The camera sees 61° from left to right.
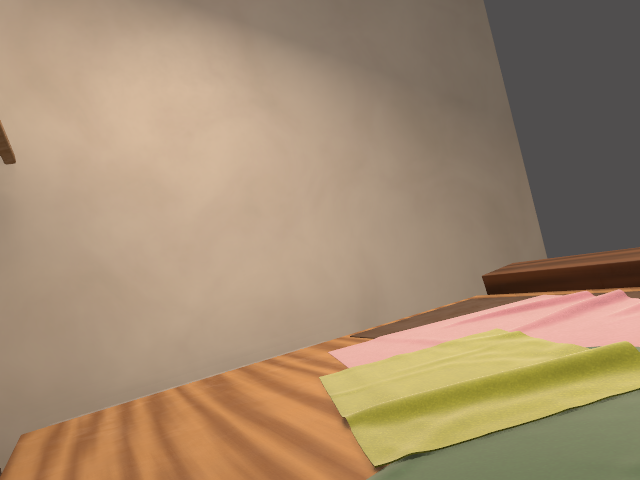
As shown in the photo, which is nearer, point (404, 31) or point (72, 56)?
point (72, 56)

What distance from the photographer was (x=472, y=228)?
2.269 metres

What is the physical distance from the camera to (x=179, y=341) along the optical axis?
173.1 centimetres

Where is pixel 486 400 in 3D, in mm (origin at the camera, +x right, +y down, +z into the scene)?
(133, 128, 431)

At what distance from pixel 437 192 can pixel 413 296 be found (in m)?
0.447

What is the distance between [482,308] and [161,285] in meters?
1.134

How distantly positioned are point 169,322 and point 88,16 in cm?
102.3

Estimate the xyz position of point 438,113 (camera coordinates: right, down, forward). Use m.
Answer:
(0.499, -0.533, 2.275)

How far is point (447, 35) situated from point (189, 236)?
1.437m

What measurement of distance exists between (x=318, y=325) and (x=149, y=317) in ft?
1.912

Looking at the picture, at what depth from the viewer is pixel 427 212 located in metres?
2.187

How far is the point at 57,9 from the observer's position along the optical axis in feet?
5.613

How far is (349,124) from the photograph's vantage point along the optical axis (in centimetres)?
209.2

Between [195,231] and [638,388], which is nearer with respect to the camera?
[638,388]

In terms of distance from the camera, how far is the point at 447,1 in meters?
2.375

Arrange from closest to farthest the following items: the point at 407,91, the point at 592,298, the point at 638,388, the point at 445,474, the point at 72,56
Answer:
the point at 445,474, the point at 638,388, the point at 592,298, the point at 72,56, the point at 407,91

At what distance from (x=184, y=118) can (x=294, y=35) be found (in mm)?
555

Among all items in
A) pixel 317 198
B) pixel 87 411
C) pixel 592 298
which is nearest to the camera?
pixel 592 298

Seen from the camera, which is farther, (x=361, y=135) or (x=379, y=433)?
(x=361, y=135)

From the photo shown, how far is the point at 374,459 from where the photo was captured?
0.369 meters

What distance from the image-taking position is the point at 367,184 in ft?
6.856

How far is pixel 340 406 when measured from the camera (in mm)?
520

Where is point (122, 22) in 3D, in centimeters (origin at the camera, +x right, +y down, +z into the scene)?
(-65.4, -72.1, 178.8)
